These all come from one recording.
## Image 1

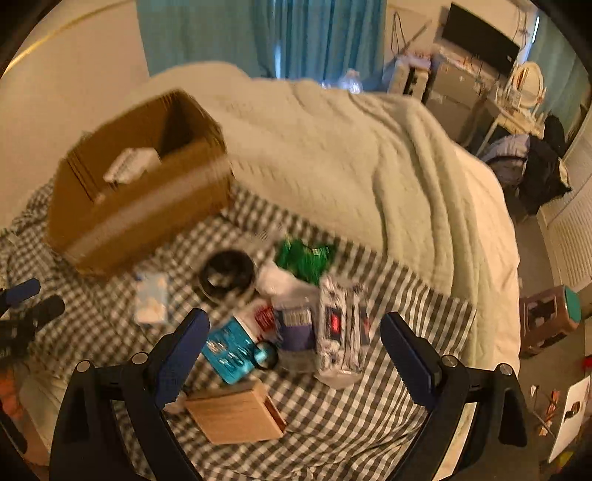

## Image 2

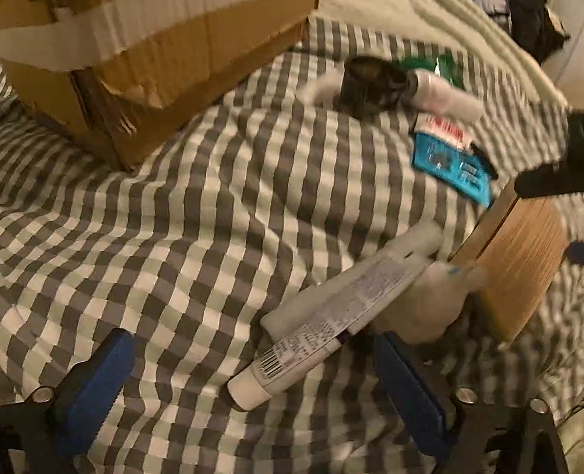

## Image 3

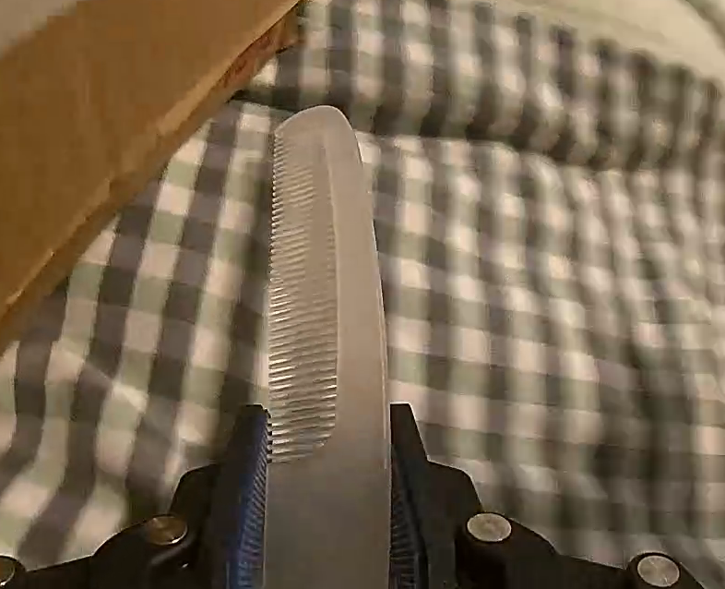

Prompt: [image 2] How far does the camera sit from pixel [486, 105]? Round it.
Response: approx. 30 centimetres

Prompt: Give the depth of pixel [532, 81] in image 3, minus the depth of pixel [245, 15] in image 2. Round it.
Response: 4 centimetres

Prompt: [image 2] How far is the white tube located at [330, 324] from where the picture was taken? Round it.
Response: approx. 13 centimetres

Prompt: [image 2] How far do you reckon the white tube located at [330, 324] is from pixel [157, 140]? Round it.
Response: approx. 16 centimetres

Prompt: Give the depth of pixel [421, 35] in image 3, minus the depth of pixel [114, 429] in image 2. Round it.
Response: 10 centimetres

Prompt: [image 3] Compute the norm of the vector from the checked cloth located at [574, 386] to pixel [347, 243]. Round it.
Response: approx. 9 centimetres

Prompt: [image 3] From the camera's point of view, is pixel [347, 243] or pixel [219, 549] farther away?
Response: pixel [347, 243]

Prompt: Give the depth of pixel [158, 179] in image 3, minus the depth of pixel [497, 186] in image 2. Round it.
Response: -5 centimetres

